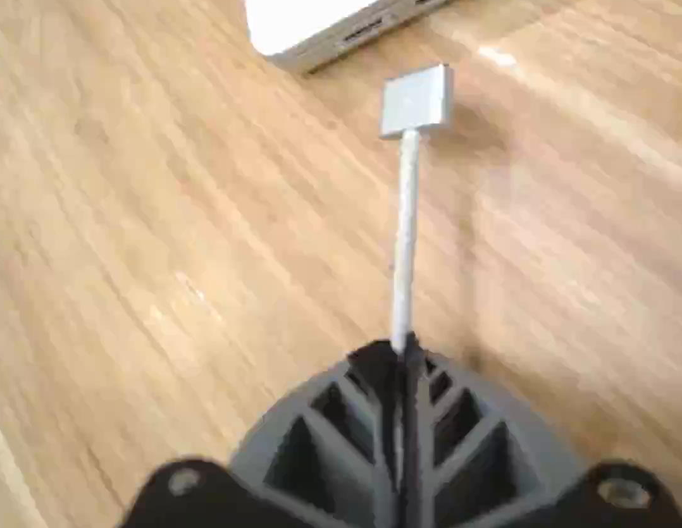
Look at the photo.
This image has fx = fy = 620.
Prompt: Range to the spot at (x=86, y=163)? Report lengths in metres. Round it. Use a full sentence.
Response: Seen from the camera, the spot at (x=86, y=163) lies at a depth of 0.21 metres.

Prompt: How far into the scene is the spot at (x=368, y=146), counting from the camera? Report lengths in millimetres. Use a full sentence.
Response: The z-distance from the camera to the spot at (x=368, y=146) is 148 millimetres.

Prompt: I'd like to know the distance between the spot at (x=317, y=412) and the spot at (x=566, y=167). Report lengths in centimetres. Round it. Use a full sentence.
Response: Measured point to point, the spot at (x=317, y=412) and the spot at (x=566, y=167) are 7 centimetres apart.

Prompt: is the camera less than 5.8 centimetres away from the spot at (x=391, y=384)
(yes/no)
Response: no

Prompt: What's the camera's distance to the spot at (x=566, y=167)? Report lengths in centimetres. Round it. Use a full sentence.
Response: From the viewpoint of this photo, the spot at (x=566, y=167) is 12 centimetres away.

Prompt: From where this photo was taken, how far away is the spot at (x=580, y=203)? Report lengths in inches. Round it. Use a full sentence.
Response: From the lens, the spot at (x=580, y=203) is about 5 inches away.

